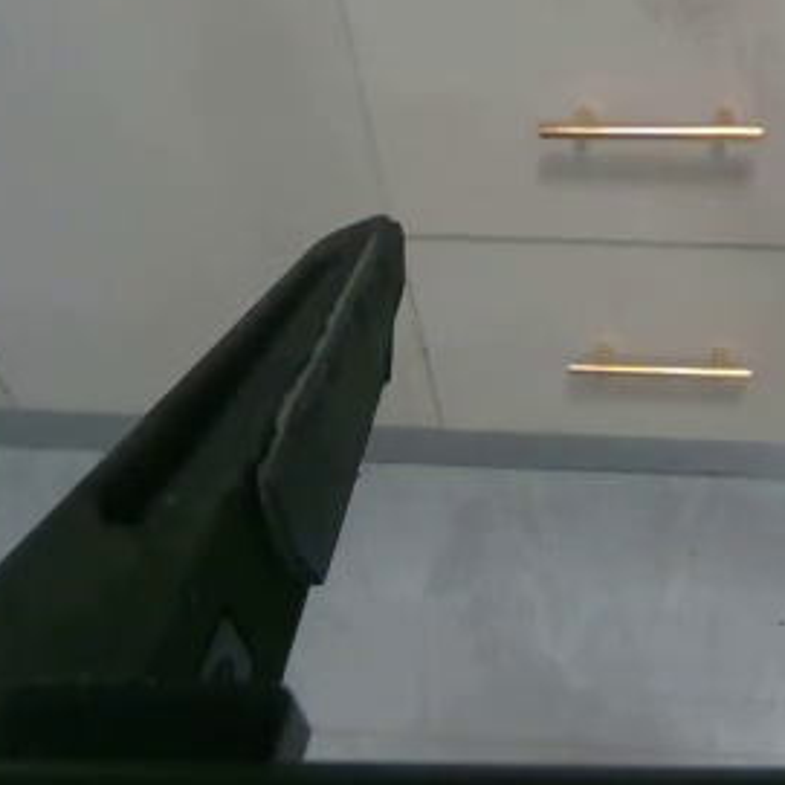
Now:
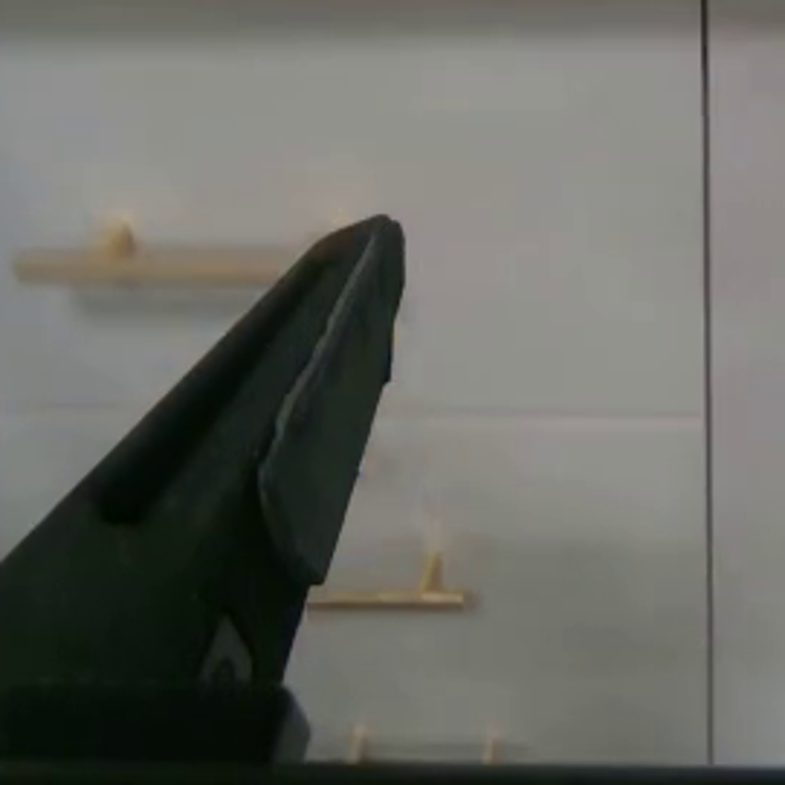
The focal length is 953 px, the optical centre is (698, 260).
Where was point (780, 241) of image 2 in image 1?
out of view
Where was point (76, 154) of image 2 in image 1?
out of view
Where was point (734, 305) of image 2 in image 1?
out of view
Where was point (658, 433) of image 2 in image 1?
out of view
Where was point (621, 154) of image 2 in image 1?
out of view
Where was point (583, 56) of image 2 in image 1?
out of view
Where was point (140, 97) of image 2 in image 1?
out of view
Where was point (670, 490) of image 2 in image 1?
out of view
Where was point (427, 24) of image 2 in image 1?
out of view
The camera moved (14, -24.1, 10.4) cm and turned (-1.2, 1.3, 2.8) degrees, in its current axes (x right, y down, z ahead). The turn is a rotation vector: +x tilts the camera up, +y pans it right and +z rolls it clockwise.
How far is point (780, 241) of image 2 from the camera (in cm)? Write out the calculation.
Match in image 1: out of view, so can't triangulate
Depth by eye ≈ 40.4 cm
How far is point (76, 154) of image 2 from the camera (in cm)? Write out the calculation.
Match in image 1: out of view, so can't triangulate
Depth by eye ≈ 37.0 cm
